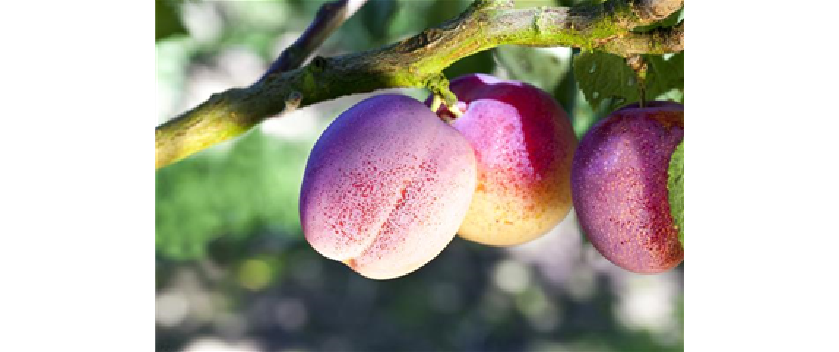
estimated depth of the plum @ (386, 187) (cm) ... 33.7
the plum stem @ (639, 76)–the plum @ (386, 187) distance (cm) ... 7.7
the plum @ (386, 187) - width (cm) ... 4.6
the plum stem @ (639, 76) depth (cm) ... 34.1
